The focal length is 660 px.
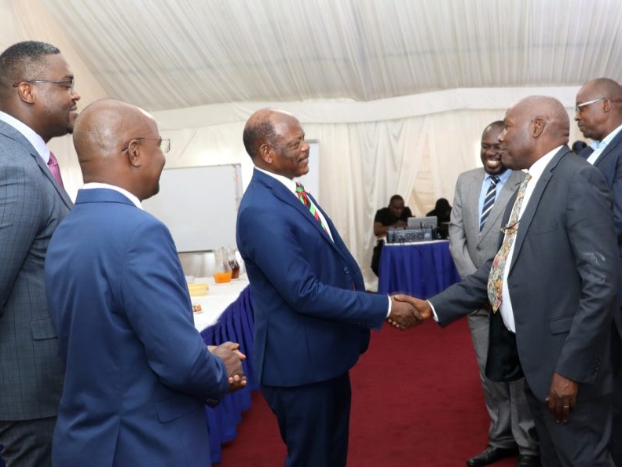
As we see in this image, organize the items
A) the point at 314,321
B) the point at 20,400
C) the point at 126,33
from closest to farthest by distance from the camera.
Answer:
the point at 20,400, the point at 314,321, the point at 126,33

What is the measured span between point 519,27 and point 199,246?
213 inches

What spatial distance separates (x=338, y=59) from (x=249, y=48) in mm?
1301

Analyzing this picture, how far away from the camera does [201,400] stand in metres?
1.69

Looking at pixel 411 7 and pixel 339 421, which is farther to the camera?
pixel 411 7

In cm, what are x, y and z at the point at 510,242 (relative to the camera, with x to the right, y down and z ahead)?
(73, 3, 239)

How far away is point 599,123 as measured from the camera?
3.05 m

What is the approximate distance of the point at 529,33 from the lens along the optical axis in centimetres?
893

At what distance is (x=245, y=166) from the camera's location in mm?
10707

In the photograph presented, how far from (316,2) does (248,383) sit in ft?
17.6

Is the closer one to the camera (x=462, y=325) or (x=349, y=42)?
(x=462, y=325)

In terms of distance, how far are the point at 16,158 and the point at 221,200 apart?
795 centimetres

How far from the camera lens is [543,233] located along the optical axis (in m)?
2.21

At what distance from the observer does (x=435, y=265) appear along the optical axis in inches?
306

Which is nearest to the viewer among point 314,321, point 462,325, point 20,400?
point 20,400

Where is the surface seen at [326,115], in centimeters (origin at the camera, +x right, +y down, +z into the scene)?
(25, -189, 1051)

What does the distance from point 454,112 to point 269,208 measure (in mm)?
8574

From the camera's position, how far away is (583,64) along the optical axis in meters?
9.62

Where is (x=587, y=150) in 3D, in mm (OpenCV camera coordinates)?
(1416, -424, 3354)

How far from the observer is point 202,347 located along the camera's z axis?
5.24 feet

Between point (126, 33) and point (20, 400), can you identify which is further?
point (126, 33)

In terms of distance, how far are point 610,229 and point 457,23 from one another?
23.8ft

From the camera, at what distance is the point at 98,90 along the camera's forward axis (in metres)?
9.96
